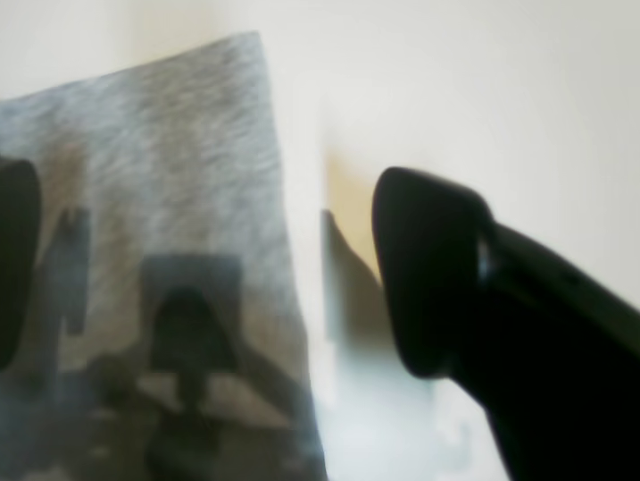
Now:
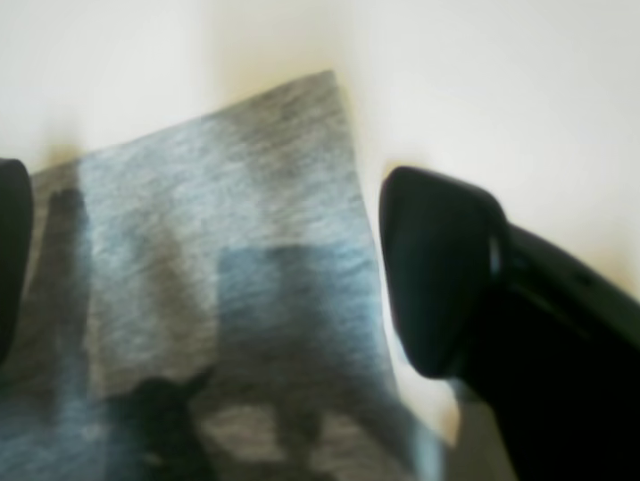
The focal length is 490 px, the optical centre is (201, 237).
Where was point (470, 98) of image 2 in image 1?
[351, 79]
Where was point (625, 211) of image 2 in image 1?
[430, 152]
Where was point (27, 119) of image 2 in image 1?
[40, 65]
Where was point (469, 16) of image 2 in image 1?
[353, 27]
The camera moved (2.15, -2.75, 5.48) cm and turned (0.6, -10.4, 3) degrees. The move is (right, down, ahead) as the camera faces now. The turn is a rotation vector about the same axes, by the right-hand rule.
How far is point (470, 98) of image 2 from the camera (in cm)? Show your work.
Match in image 1: (351, 79)
Lens distortion: small
Corrected for the turn = (351, 79) rotated by (-0.6, 10.4, -3) degrees = (445, 62)
Shift in y = 62 - 98 = -36 px
Pixels from centre = 62 - 237 = -175 px
Depth = (focal length * move down - pixels from centre * move ahead) / shift = (490 * (-2.75) - (-175) * 5.48) / (-36) = (-1347.5 - (-959)) / (-36) = -388.5 / (-36) = 10.8 cm
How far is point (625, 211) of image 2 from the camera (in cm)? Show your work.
Match in image 1: (430, 152)
Lens distortion: small
Corrected for the turn = (430, 152) rotated by (-0.6, 10.4, -3) degrees = (544, 133)
Shift in x = 544 - 625 = -81 px
Pixels from centre = 544 - 201 = 343 px
Depth = (focal length * move right - pixels from centre * move ahead) / shift = (490 * 2.15 - 343 * 5.48) / (-81) = (1053.5 - 1879.64) / (-81) = -826.14 / (-81) = 10.2 cm
